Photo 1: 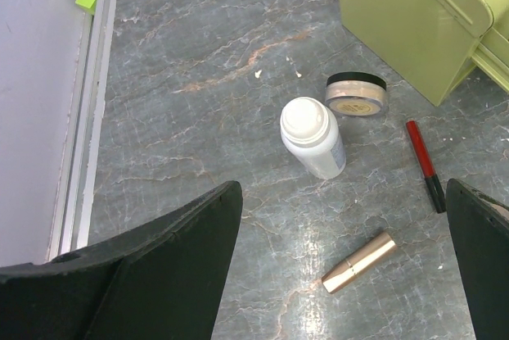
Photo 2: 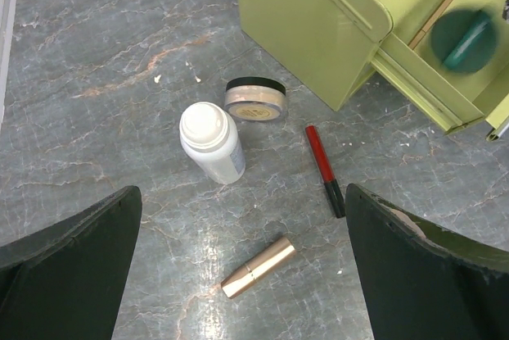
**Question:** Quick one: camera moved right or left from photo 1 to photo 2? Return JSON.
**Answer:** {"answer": "right"}

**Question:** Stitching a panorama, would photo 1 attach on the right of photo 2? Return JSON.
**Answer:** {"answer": "no"}

